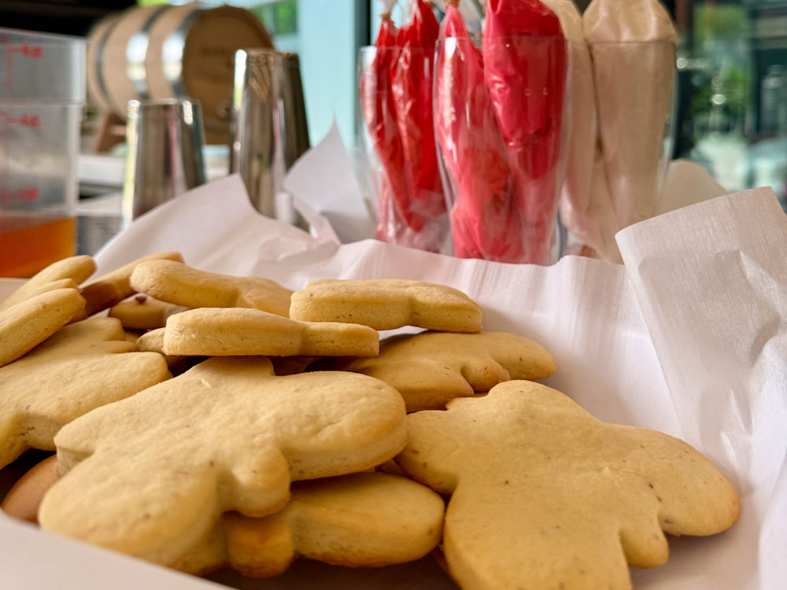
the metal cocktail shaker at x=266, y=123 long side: 16.0 cm
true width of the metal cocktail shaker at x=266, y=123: 7.2 cm
